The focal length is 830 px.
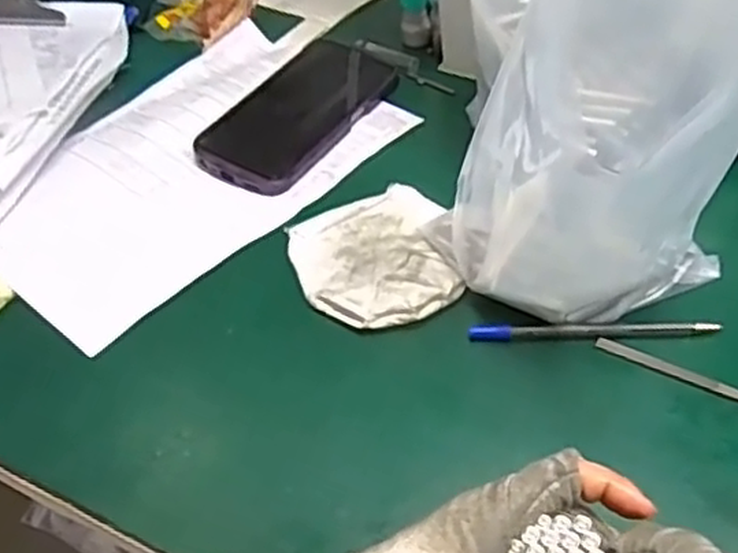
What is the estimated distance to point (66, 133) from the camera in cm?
66.9

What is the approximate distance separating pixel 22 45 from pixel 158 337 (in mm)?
384

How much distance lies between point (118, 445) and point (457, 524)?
22.1 centimetres

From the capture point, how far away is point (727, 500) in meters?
0.377

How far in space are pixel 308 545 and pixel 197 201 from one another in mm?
277

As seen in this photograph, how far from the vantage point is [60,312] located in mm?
540

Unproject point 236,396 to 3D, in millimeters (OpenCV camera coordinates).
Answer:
(-73, 69, 472)

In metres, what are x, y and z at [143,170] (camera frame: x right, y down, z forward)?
(-0.161, -0.073, 0.633)

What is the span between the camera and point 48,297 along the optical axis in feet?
1.807

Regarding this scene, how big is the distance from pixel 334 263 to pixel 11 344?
20.1cm

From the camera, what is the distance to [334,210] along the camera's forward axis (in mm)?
568

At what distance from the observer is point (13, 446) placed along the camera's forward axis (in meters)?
0.465

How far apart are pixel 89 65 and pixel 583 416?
51.3 centimetres

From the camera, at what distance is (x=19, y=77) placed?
2.376ft

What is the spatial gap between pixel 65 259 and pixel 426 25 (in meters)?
0.348

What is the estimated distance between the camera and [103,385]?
0.494 meters

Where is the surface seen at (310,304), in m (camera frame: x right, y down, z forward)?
(-0.034, 0.019, 0.508)

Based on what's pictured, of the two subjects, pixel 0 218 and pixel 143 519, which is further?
pixel 0 218

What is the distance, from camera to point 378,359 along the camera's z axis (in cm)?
47.7
